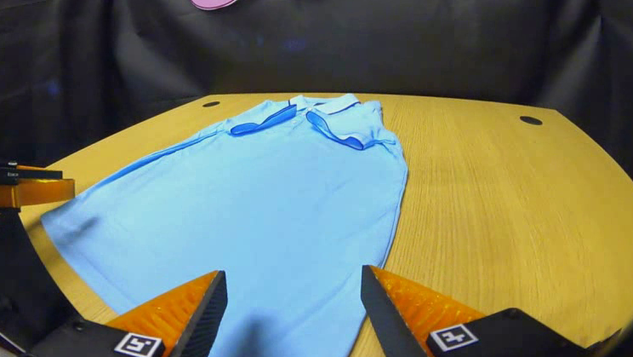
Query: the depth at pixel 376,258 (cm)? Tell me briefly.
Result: The distance from the camera to pixel 376,258 is 21.2 cm.
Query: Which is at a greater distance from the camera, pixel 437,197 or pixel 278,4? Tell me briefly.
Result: Given pixel 437,197 and pixel 278,4, the farther one from the lens is pixel 278,4.
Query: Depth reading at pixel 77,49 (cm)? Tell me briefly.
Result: From the lens, pixel 77,49 is about 56.3 cm away.
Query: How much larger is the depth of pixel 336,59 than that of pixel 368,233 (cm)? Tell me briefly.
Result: In this image, pixel 336,59 is behind pixel 368,233 by roughly 43.7 cm.
